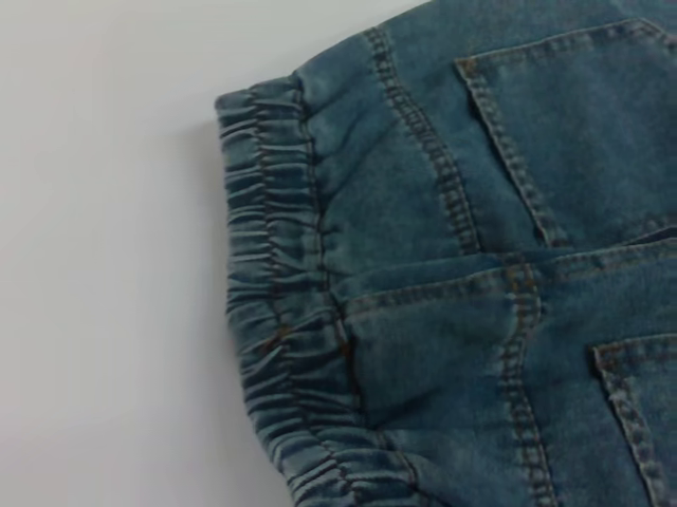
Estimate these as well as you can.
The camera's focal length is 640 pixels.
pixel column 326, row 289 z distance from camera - 0.271 meters
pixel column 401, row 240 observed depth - 0.278 meters
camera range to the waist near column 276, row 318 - 0.266 meters
